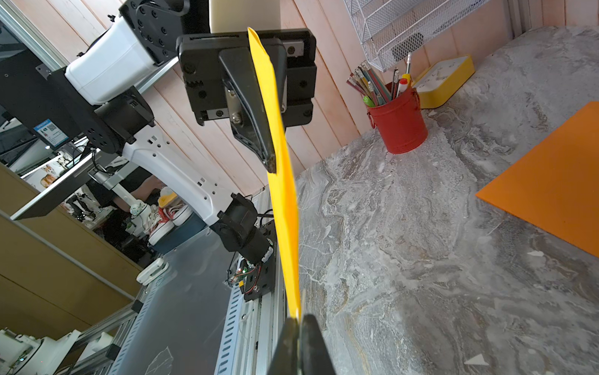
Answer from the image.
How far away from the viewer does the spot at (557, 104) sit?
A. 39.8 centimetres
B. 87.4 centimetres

A

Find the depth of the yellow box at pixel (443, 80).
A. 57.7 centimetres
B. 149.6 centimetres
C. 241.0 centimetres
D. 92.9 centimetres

A

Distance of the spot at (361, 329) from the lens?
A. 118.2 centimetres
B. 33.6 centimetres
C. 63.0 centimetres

B

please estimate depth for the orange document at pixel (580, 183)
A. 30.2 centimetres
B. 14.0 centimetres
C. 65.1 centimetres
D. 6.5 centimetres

A

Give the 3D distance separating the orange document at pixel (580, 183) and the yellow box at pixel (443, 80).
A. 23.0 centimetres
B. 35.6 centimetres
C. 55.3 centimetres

B

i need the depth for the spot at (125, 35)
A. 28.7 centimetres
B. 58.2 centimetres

A

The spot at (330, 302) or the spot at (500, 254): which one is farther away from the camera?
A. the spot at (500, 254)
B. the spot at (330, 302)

B

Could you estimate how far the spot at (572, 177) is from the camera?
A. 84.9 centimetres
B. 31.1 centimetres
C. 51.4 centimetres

B

